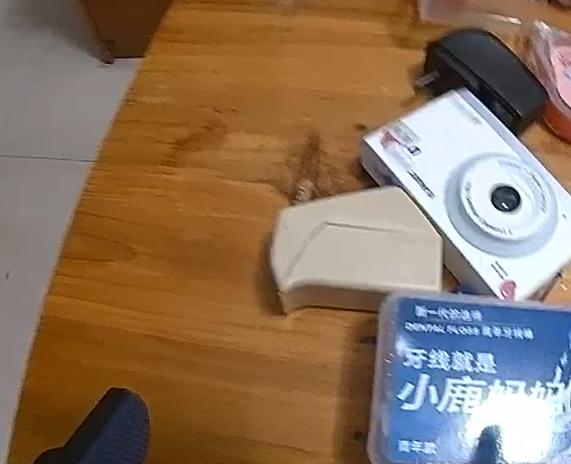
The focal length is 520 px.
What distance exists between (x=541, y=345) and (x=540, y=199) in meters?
0.060

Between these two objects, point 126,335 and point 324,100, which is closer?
point 126,335

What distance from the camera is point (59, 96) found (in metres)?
1.173

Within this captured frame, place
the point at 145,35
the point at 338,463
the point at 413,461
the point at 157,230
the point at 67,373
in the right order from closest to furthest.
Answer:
the point at 413,461, the point at 338,463, the point at 67,373, the point at 157,230, the point at 145,35

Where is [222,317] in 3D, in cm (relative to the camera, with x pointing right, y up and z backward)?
(-2.4, -3.2, -19.5)

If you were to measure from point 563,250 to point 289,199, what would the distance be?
111 mm

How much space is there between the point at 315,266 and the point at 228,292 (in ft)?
0.139

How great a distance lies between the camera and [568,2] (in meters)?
0.265

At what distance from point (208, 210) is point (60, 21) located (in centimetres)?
139.9

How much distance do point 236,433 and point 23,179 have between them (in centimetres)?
108.8

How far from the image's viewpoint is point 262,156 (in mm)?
227

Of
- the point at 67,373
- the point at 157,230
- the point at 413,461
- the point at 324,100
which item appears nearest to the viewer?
the point at 413,461

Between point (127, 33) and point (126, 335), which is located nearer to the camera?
point (126, 335)

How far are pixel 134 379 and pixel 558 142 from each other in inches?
8.36

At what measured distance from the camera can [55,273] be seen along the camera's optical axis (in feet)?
0.693

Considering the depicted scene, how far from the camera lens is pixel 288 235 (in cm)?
18.1

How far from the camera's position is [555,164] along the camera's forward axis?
21.3cm

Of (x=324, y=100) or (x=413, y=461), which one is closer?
(x=413, y=461)

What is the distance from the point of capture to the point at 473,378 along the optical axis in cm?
14.4

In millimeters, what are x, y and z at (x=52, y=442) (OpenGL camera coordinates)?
(-94, -80, -178)

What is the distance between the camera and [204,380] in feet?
0.607

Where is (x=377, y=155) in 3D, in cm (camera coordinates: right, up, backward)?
(3.6, 3.0, -19.9)

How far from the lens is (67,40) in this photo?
126.7 cm
